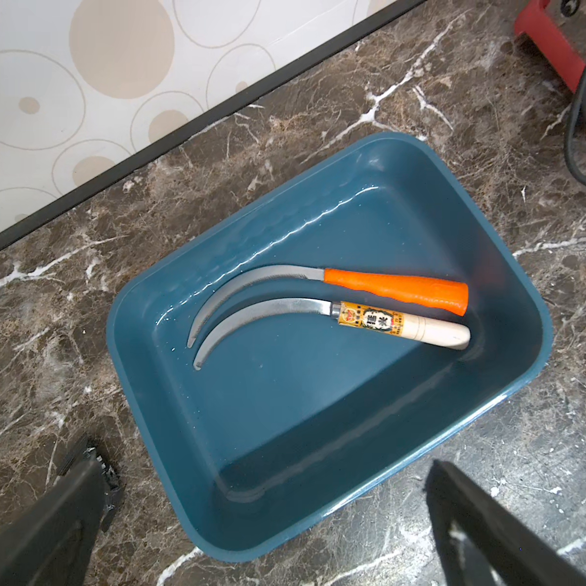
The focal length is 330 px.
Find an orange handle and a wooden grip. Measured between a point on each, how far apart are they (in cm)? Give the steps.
Orange handle: at (428, 291), depth: about 33.4 cm
Wooden grip: at (438, 332), depth: about 32.2 cm
Offset across the image: about 3.8 cm
Depth offset = 33.4 - 32.2 = 1.2 cm
Straight-line distance = sqrt(offset across the image^2 + depth offset^2) = sqrt(3.8^2 + 1.2^2) = 4.0 cm
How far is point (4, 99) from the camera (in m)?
0.32
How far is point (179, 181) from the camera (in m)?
0.41
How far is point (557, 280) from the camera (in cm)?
34.8
